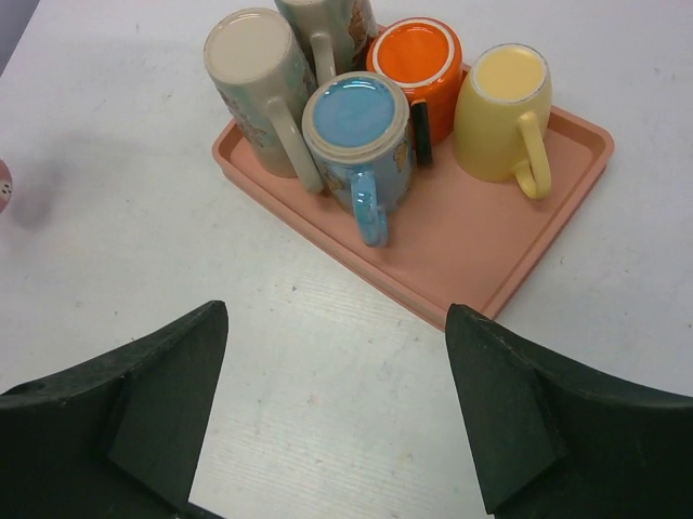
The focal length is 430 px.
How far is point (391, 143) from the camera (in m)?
0.32
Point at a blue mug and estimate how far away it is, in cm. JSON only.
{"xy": [357, 129], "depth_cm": 32.1}
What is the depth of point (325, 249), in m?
0.43
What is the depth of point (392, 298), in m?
0.41
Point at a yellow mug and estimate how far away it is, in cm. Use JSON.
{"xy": [504, 100], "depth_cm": 31.6}
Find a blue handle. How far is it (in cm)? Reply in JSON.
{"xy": [371, 218], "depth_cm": 33.1}
